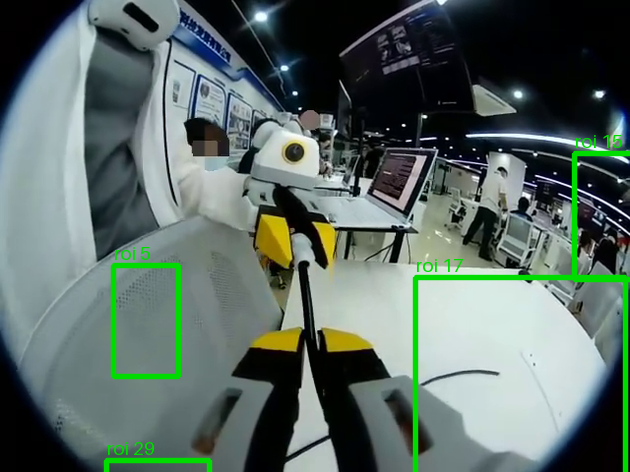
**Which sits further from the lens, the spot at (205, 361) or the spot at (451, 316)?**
spot at (451, 316)

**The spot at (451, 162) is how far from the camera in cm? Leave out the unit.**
419.9

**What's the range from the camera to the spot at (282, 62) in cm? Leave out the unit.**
270.2

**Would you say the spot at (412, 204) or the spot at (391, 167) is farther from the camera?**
spot at (391, 167)

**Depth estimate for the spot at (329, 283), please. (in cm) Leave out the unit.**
52.6

